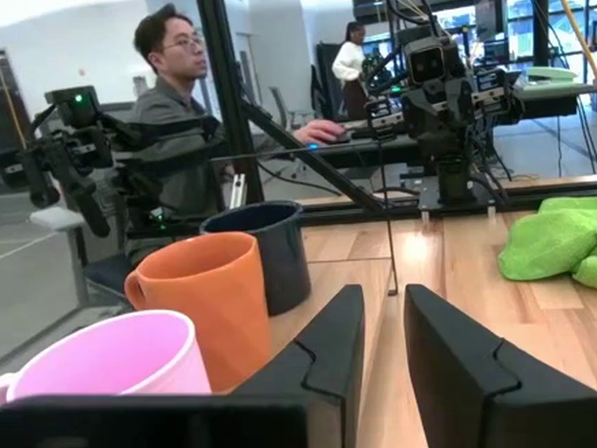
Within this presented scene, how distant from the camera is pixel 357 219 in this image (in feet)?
2.54

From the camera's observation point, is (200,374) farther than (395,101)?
No

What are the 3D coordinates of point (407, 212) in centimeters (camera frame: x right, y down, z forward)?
(18.8, -2.0, 74.3)

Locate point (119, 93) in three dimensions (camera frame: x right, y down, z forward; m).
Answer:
(-2.034, -1.499, 5.349)

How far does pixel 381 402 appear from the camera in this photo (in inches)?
13.60

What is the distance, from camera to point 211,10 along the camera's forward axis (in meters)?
0.73

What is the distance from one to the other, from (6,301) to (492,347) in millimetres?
3468

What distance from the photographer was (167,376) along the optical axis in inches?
8.28

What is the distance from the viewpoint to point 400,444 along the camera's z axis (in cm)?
30.2

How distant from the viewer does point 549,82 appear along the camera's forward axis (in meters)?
1.02

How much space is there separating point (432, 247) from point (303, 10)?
206.83 inches

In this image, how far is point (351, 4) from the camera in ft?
16.82

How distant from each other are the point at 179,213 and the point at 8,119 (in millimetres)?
5302

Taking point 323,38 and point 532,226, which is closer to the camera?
point 532,226

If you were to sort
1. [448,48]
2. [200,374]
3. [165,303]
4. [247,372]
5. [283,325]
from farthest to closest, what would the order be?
[448,48] → [283,325] → [247,372] → [165,303] → [200,374]

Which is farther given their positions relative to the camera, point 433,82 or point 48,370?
point 433,82

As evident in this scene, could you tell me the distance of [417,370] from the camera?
9.2cm

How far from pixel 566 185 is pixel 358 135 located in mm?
647

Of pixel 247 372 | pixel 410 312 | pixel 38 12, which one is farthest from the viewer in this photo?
pixel 38 12

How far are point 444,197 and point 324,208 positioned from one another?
0.23 metres

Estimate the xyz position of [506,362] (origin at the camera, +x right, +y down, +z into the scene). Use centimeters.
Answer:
(3.2, 2.1, 6.5)

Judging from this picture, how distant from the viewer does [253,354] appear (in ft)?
1.09

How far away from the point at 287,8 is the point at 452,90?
17.377ft
